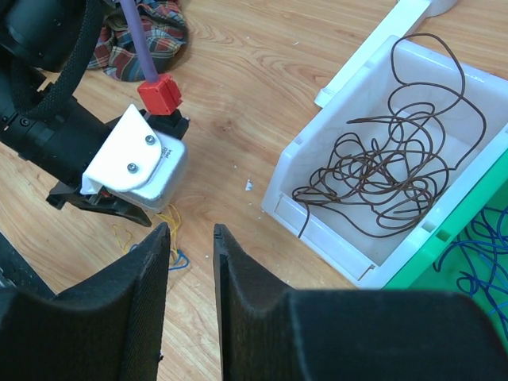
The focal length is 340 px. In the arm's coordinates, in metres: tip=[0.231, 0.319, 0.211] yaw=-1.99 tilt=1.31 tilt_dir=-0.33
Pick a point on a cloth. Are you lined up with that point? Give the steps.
Cloth: pixel (166, 31)
Where the gripper would land, going straight down: (264, 292)
Error right in the image: about -0.107 m
Error up in the image: about 0.348 m
Image right, in the arm's axes = (cos(yaw), sin(yaw)) = (cos(-1.99), sin(-1.99)) = (-0.407, -0.913)
Image up, in the arm's axes = (-sin(yaw), cos(yaw)) = (0.913, -0.407)
Move = error right * image right + error up * image up = -0.107 * (-0.407, -0.913) + 0.348 * (0.913, -0.407) = (0.361, -0.044) m
New position = tip + move = (0.231, 0.319) + (0.361, -0.044) = (0.592, 0.275) m
Length of the move = sqrt(0.361^2 + (-0.044)^2) = 0.364 m
Lined up (within 0.02 m)? 0.364 >= 0.02, so no
